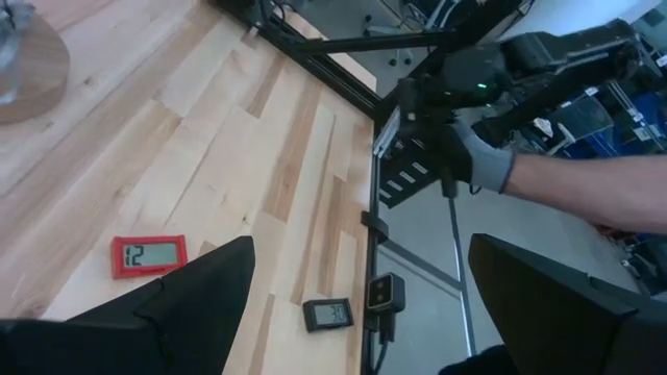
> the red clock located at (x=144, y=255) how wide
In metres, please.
0.036 metres
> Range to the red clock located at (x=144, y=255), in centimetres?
31.7 centimetres
